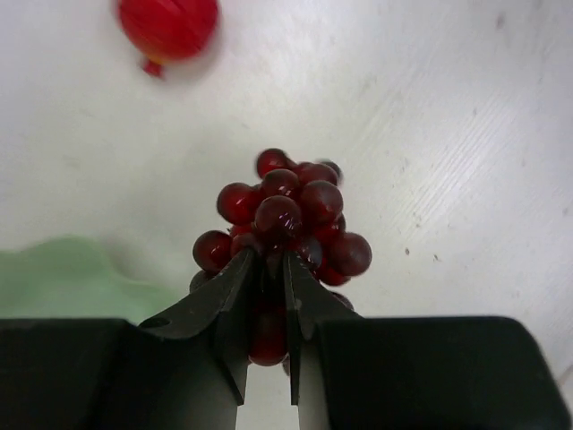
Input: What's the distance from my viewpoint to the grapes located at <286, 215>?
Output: 5.5 inches
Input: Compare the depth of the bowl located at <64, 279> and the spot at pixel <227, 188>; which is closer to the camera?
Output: The spot at pixel <227, 188>
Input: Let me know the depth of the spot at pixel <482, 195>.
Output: 11.7 inches
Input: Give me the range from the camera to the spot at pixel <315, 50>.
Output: 10.6 inches
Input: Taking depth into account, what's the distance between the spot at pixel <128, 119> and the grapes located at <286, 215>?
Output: 7.9 inches
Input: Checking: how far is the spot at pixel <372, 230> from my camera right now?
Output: 11.9 inches
